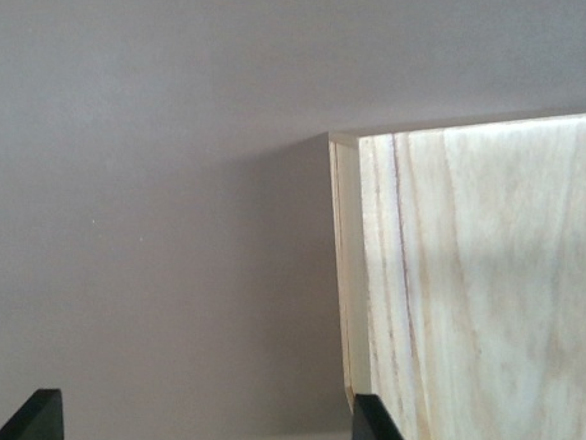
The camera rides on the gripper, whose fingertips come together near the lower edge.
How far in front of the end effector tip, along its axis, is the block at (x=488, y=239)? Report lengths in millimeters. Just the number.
244
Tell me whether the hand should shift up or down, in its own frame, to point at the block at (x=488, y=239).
up
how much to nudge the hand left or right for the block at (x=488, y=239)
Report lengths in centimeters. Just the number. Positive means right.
+21.4
